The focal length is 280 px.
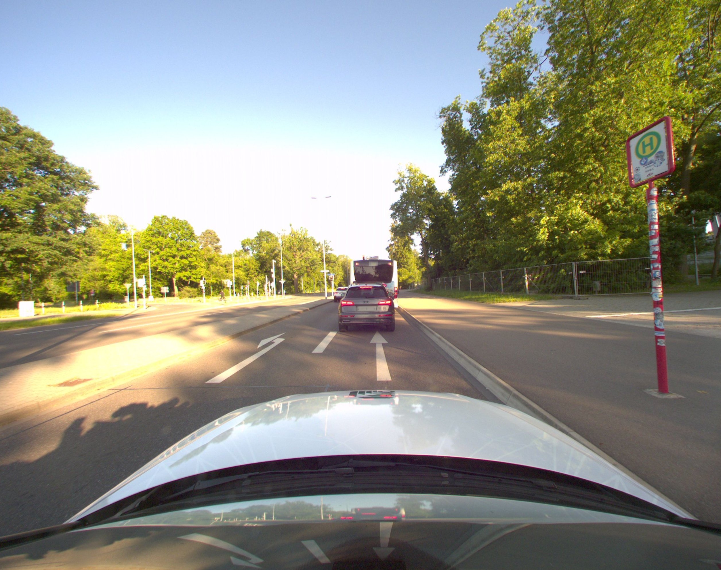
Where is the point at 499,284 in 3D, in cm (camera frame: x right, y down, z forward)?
(1227, -1, 2422)

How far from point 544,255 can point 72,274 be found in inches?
1822

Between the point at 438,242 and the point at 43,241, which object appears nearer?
the point at 43,241

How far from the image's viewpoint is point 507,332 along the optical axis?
706cm

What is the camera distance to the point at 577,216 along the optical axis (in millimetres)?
17115

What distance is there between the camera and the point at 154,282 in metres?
71.7

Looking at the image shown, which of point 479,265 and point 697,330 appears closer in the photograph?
point 697,330

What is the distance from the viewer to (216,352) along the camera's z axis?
677cm

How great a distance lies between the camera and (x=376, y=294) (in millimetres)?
8941

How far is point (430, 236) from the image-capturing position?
41254 mm

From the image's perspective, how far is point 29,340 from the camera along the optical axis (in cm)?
952

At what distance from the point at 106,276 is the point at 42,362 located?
8566 cm

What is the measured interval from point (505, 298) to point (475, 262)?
12.6 meters

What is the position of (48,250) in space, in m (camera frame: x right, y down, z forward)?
(-29.03, -3.21, 26.94)

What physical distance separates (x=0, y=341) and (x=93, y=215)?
30.9 m

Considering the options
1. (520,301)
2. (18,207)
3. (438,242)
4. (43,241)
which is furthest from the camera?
(438,242)

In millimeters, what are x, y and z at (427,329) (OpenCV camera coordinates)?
(2126, 1376, 8711)

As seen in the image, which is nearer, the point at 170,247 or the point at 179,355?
the point at 179,355

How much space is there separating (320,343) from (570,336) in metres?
5.99

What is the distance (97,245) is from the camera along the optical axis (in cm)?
3222

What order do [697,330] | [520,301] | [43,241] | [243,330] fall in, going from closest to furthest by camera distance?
[697,330], [243,330], [520,301], [43,241]

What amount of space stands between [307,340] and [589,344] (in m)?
6.56

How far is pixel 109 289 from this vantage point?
72.2 meters
